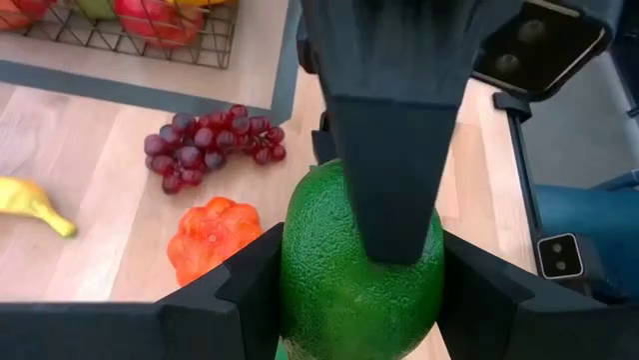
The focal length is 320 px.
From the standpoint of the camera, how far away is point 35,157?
11.41 inches

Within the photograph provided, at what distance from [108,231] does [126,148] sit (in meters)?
0.08

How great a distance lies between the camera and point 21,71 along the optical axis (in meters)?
0.32

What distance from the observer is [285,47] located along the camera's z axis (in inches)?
15.92

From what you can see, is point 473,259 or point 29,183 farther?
point 29,183

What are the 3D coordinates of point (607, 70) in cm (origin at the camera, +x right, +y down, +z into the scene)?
(171.2, -67.4, 191.6)

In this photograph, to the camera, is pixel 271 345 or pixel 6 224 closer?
pixel 271 345

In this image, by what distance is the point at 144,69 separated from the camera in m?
0.35

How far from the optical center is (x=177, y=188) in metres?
0.28

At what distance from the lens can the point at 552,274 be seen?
0.34 metres

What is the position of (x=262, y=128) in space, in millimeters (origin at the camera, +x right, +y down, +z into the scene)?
(-58, -53, 314)

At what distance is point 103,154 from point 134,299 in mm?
140

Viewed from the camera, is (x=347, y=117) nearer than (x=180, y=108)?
Yes

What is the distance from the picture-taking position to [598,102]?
177.3 centimetres

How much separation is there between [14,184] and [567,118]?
2109 millimetres

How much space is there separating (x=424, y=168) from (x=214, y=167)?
10.14 inches

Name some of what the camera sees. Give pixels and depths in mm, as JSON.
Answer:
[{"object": "orange fruit", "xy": [215, 240], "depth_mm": 241}, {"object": "green lime", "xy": [349, 290], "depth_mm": 73}]

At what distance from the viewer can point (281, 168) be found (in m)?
0.34
